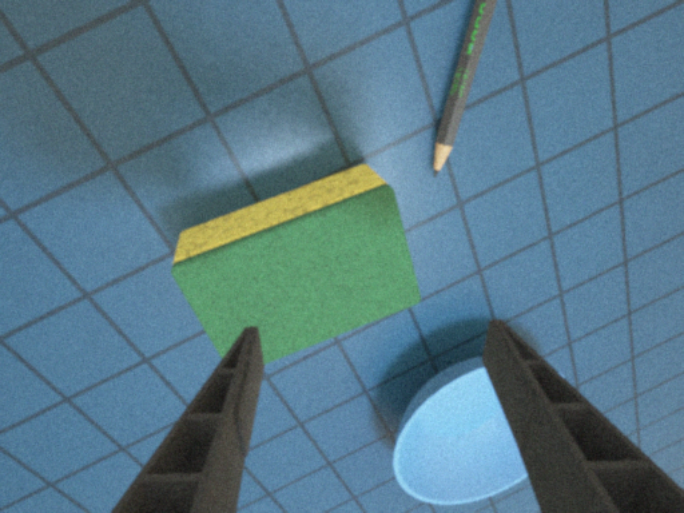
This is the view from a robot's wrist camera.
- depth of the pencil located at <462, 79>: 20.0cm
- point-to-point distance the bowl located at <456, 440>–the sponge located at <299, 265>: 21.6cm
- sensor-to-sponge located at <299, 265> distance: 18.8cm
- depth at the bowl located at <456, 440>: 32.2cm
